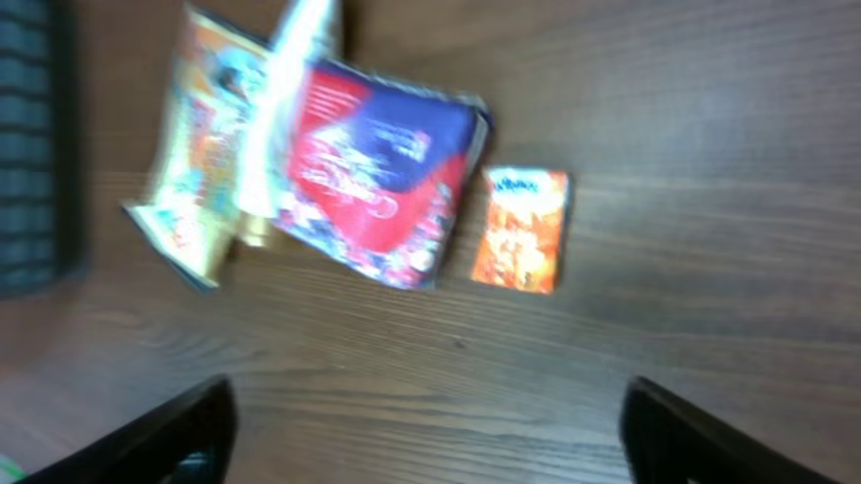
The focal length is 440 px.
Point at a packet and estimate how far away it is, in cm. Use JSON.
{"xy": [518, 249], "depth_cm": 26.3}
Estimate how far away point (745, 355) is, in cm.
24.3
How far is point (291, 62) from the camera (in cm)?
30.3
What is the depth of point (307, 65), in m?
0.304
